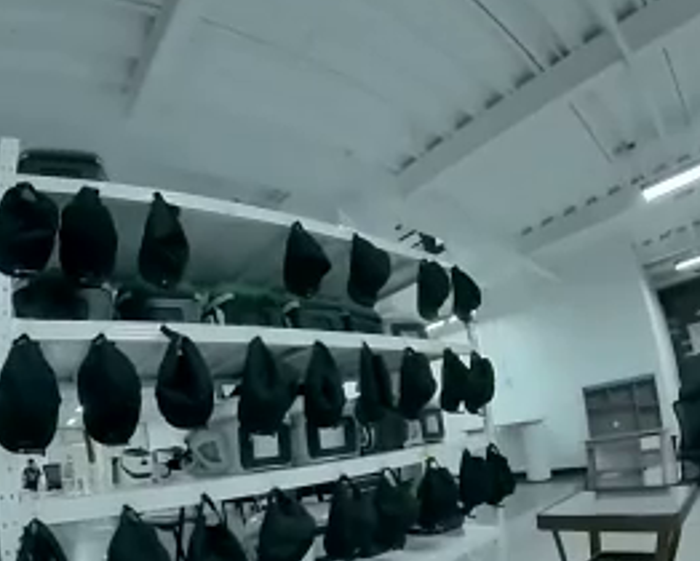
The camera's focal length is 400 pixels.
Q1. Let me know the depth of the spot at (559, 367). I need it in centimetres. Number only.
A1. 486.5

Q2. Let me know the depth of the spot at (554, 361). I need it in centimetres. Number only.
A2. 491.1

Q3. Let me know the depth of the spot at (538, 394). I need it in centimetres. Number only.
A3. 493.2

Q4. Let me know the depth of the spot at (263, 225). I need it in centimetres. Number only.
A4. 137.2

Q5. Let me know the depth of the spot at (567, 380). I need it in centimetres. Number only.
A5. 476.6

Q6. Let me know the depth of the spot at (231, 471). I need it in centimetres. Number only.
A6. 106.1

